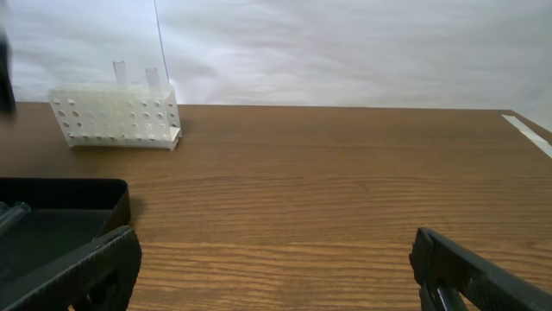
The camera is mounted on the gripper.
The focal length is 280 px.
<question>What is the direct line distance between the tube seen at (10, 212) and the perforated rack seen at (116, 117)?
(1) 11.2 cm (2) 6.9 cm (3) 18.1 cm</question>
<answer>3</answer>
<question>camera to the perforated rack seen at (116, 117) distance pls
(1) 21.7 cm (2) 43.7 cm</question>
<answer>2</answer>
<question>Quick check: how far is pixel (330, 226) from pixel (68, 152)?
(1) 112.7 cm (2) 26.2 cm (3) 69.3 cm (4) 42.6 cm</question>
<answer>4</answer>
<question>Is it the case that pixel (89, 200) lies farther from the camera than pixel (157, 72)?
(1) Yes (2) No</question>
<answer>2</answer>
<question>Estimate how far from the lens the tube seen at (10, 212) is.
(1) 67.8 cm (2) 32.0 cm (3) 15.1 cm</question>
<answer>2</answer>
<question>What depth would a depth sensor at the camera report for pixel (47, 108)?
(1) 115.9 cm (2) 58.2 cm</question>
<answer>2</answer>
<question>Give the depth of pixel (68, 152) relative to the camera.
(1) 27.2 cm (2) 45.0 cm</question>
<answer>2</answer>
